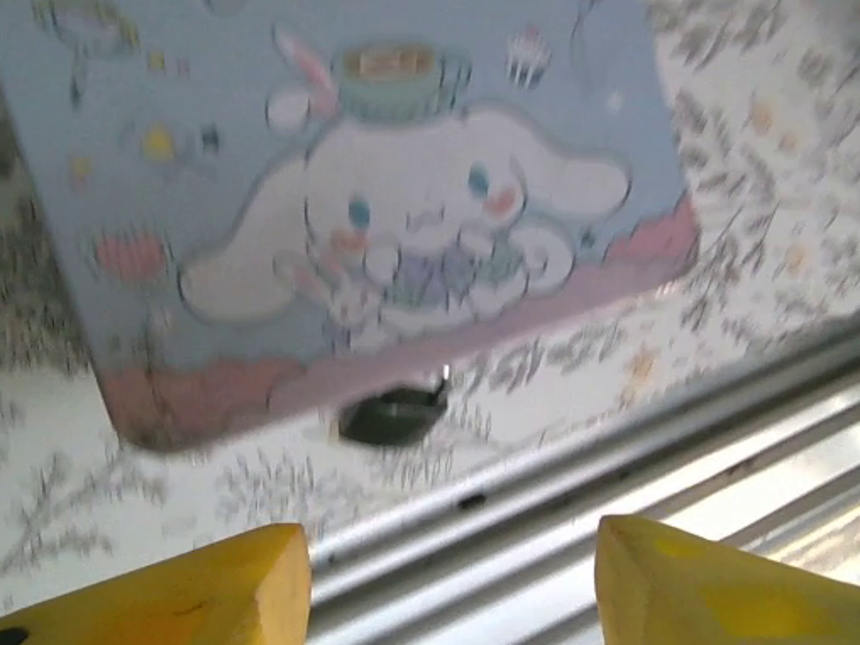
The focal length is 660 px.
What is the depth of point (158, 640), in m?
0.07
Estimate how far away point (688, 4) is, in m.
0.29
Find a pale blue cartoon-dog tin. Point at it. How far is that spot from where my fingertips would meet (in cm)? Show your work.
Where the fingertips would meet: at (453, 552), depth ≈ 9.4 cm
Pale blue cartoon-dog tin: at (346, 144), depth ≈ 17.1 cm
Forward = object depth − fingertip depth = 17.1 − 9.4 = 7.7 cm
Right of the fingertips ≈ -2.6 cm
Down from the fingertips ≈ -7.8 cm
Distance = √(forward² + right² + down²) = √(7.7² + (-2.6)² + (-7.8)²) = 11.3 cm
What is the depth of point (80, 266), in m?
0.15
